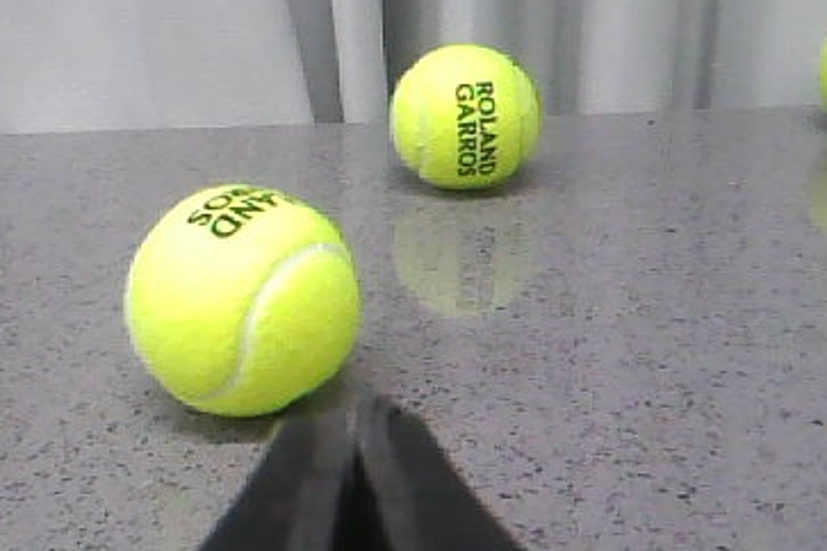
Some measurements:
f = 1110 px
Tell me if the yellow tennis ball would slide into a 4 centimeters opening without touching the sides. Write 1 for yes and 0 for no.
0

